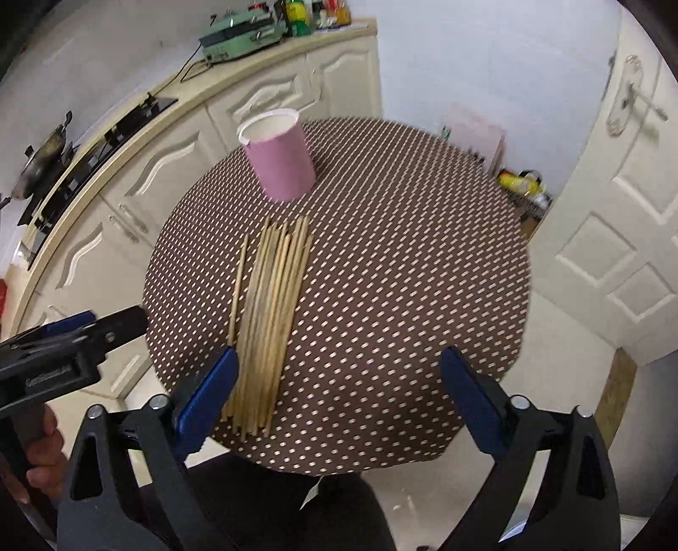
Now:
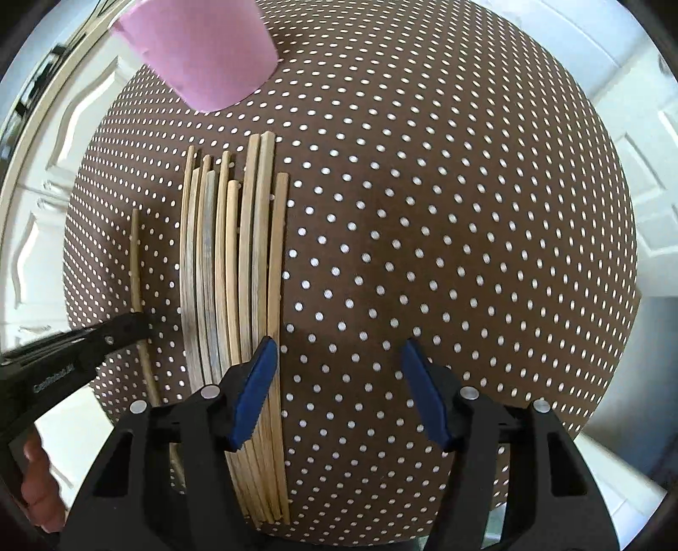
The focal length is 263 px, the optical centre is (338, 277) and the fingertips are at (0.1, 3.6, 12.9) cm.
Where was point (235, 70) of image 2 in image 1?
[299, 182]
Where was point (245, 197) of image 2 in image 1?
[293, 242]
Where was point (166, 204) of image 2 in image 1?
[248, 241]
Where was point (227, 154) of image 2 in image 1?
[286, 223]
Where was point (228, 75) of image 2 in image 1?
[297, 184]
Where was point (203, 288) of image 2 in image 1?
[261, 290]
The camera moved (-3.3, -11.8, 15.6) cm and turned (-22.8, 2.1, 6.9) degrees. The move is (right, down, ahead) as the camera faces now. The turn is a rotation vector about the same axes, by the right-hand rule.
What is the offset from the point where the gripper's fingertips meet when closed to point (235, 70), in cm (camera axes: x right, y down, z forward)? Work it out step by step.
Same point in image 1: (299, 182)
Lens distortion: too large to triangulate
Depth ≈ 11.1 cm
Right of the camera ≈ -6.2 cm
Down from the camera ≈ -12.3 cm
From the fingertips = (right, down, depth) − fingertips = (-6.2, -12.3, 11.1) − (0.1, 3.6, 12.9) = (-6.3, -15.9, -1.8) cm
Between the fingers? no
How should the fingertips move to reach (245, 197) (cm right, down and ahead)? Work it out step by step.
Same point in image 1: (293, 242)
Lens distortion: too large to triangulate
Depth ≈ 12.2 cm
Right of the camera ≈ -4.7 cm
Down from the camera ≈ -4.0 cm
From the fingertips = (right, down, depth) − fingertips = (-4.7, -4.0, 12.2) − (0.1, 3.6, 12.9) = (-4.8, -7.6, -0.7) cm
Between the fingers? no
